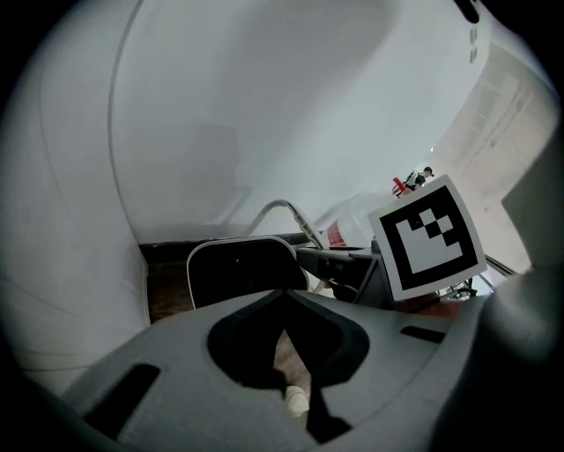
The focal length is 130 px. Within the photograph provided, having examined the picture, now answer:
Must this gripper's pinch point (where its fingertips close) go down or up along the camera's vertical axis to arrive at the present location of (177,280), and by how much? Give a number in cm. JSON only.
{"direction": "down", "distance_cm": 10.5}

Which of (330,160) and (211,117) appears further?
(330,160)

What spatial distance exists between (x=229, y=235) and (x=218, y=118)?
0.300 m

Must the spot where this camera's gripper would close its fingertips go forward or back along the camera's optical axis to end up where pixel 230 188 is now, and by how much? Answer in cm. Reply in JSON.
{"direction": "forward", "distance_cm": 14.6}

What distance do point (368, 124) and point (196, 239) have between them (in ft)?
1.770

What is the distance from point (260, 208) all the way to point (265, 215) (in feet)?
0.126

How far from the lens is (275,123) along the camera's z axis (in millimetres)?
187

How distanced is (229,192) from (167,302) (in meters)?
0.342

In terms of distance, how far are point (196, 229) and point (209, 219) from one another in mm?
46

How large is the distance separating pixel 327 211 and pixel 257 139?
414 mm

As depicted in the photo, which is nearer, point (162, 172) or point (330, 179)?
point (162, 172)

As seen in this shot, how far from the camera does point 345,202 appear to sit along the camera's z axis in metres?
0.533

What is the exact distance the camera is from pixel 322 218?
563mm

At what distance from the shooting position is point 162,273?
298mm

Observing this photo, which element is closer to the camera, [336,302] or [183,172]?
[336,302]

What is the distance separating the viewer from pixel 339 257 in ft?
0.390

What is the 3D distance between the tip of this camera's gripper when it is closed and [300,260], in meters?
0.071

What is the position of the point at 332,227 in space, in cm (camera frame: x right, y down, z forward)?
(20.2, 0.7, 49.8)

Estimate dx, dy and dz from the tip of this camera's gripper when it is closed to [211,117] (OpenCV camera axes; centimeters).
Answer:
(-10.3, -20.2, 3.2)

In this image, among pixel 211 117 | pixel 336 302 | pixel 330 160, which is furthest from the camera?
pixel 330 160

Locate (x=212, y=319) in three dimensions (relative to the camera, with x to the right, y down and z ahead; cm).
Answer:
(-3.8, 5.2, 6.1)

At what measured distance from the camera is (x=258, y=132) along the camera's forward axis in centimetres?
19.1

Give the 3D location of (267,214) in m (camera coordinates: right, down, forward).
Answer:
(-0.038, -0.033, 0.379)

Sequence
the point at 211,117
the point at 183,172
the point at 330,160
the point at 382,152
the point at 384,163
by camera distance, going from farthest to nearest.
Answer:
the point at 384,163, the point at 382,152, the point at 330,160, the point at 183,172, the point at 211,117

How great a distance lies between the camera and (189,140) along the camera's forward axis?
0.152 metres

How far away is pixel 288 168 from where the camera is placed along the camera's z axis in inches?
10.94

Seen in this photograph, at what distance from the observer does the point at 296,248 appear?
0.646m
